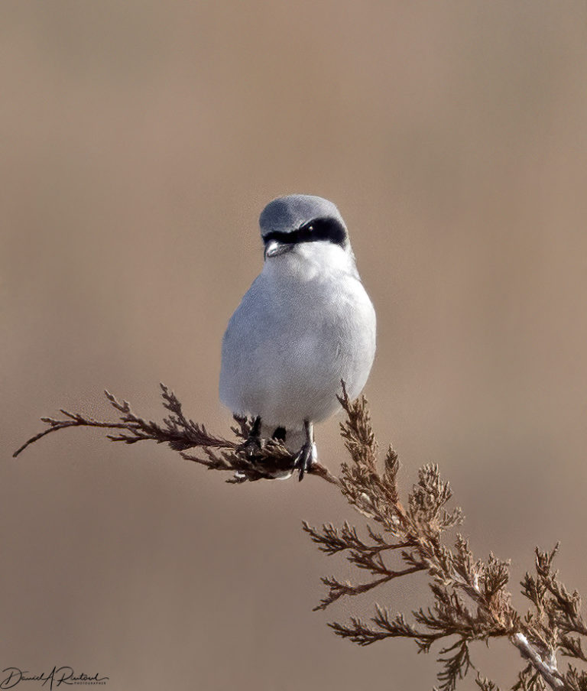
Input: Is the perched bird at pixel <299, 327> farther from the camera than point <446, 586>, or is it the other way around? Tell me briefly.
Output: The perched bird at pixel <299, 327>.
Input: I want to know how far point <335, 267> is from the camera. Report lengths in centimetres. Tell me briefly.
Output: 55.4 cm or so.
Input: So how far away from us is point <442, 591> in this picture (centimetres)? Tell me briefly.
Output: 42.1 cm from the camera.
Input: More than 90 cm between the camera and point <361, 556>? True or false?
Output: false
